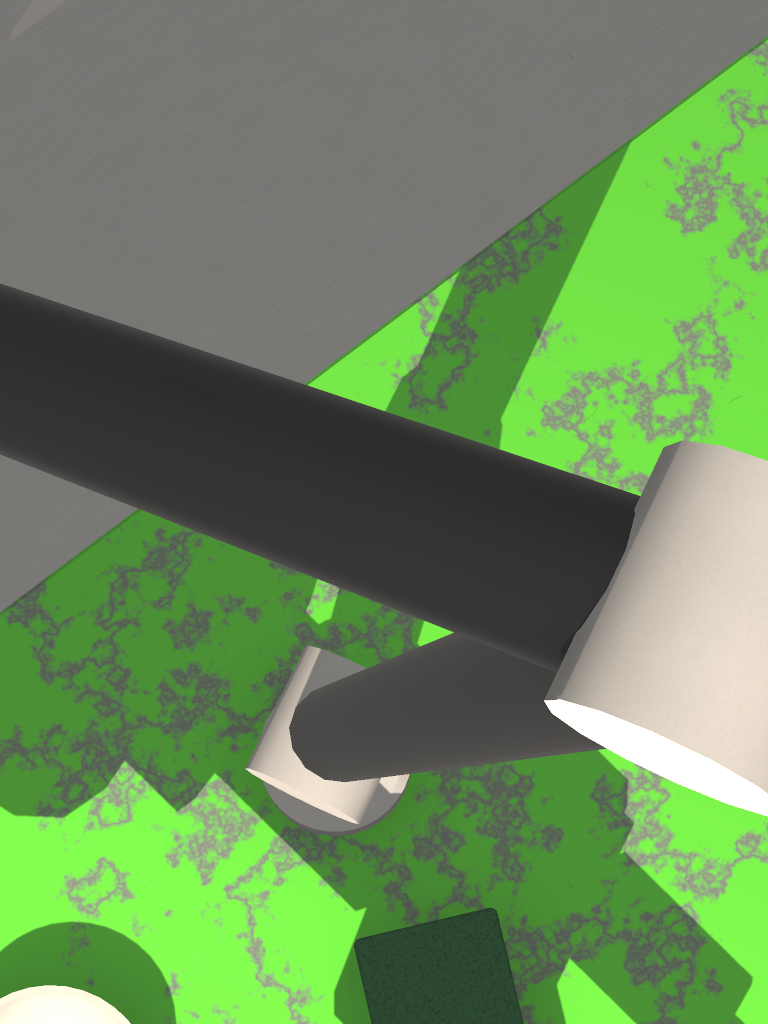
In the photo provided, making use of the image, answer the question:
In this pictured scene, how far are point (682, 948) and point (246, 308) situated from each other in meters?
0.82

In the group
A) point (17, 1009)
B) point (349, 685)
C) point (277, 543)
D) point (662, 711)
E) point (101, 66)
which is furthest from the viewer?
point (101, 66)

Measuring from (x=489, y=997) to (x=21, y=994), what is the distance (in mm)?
206

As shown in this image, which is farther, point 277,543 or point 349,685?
point 349,685

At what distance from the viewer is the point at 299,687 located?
1070 millimetres

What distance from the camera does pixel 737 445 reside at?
1220 mm

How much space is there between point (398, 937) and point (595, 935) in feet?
0.32

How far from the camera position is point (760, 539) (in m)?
0.49

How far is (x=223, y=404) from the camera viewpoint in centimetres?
57.6

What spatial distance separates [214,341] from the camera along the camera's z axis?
187.3cm

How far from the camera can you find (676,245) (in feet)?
4.07

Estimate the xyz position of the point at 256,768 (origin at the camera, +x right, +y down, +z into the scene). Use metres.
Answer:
(-0.052, 0.105, 1.065)

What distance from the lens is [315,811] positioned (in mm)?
1152

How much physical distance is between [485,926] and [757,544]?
0.68 metres

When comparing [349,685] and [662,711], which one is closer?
[662,711]

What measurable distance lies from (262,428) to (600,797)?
65.1cm

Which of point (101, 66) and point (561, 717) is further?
point (101, 66)

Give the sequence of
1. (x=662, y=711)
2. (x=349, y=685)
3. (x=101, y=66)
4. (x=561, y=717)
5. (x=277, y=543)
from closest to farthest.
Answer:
(x=662, y=711) → (x=561, y=717) → (x=277, y=543) → (x=349, y=685) → (x=101, y=66)

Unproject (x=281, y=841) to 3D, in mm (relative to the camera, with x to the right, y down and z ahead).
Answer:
(-47, 151, 1184)

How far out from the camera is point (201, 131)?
190.4cm

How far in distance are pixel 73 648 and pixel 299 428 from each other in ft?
2.15

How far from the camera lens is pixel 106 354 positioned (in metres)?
0.60

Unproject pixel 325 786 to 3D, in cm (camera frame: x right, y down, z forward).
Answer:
(-2.4, 11.2, 105.4)
